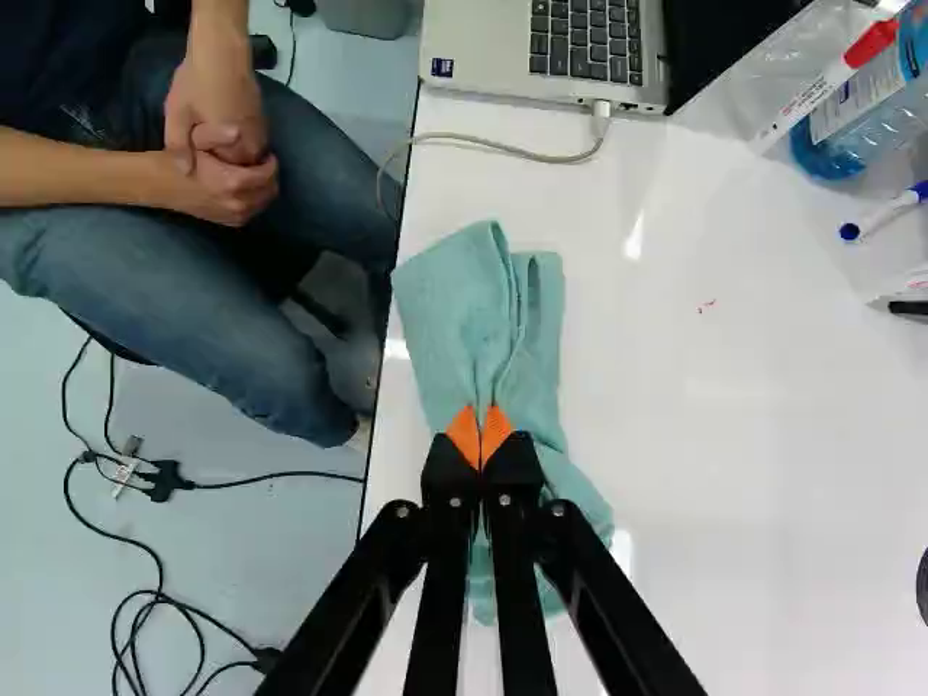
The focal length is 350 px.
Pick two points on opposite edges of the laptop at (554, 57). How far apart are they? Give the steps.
Physical size: about 25.4 cm
Edges: (421, 57), (740, 57)
Size in the image = 740 - 421 = 319 px
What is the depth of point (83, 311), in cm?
39.7
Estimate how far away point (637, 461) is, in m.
0.270
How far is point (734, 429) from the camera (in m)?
0.280
